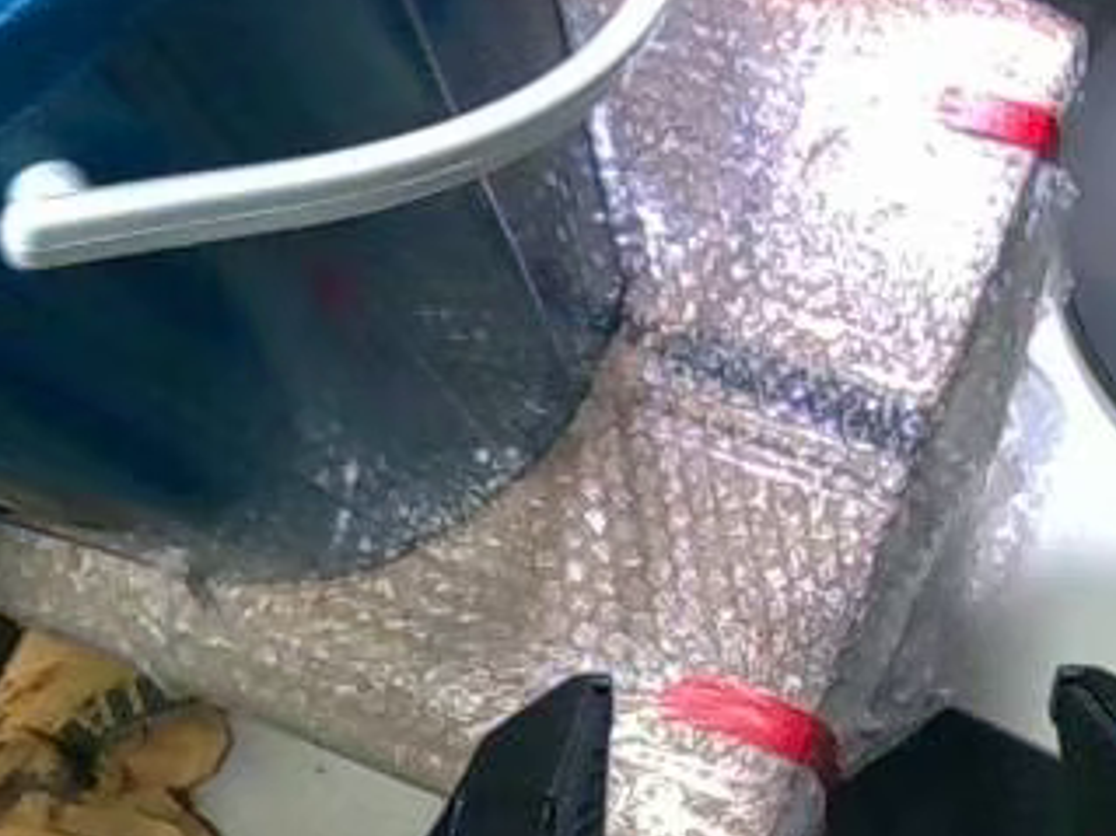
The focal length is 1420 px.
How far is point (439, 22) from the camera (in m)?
0.279
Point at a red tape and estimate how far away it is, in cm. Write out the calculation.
Pixel: (736, 722)
Endpoints: (671, 686), (837, 754)
Apparent size = √((837 - 671)² + (754 - 686)²) = 179 px
Physical size ≈ 6.3 cm
Distance = focal length · physical size / apparent size = 1420 · 6.3 / 179 = 50.0 cm
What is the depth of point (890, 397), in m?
0.487
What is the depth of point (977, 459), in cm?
59.5
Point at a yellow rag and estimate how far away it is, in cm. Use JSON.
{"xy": [64, 778], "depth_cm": 77.2}
